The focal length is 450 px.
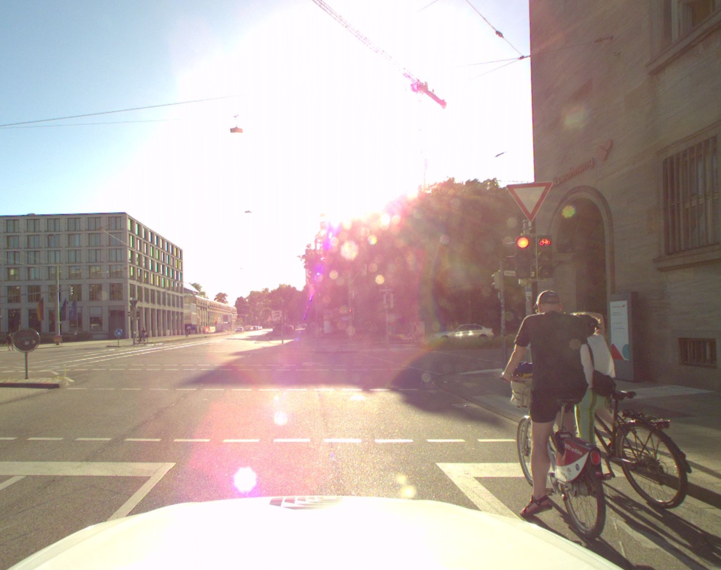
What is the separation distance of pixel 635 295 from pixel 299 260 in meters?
44.3

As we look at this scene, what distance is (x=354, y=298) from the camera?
164ft

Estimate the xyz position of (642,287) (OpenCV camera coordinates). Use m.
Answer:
(6.07, 0.10, 10.94)

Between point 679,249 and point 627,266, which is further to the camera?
point 627,266

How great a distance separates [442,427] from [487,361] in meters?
12.4

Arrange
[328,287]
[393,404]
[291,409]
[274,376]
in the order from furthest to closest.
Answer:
[328,287] > [274,376] > [393,404] > [291,409]

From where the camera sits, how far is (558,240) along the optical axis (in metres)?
14.6

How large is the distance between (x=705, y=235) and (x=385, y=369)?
9.62 metres

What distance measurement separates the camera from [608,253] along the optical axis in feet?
39.4

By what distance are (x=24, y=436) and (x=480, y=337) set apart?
2473 cm

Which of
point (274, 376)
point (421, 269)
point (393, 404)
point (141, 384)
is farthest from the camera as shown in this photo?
point (421, 269)

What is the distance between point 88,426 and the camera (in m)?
6.43

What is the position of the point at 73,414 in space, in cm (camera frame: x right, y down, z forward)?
(-518, 228, 733)

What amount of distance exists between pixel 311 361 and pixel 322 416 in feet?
39.5

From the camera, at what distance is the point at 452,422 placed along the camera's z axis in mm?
7441

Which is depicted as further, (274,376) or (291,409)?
(274,376)

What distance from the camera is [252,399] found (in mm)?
9484

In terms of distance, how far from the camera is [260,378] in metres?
13.3

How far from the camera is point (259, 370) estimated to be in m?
15.7

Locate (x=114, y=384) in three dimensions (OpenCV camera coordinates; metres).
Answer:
(-6.76, 2.66, 11.39)

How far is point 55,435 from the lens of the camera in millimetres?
5858

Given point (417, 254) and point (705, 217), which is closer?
point (705, 217)

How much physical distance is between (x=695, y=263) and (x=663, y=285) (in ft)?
2.97
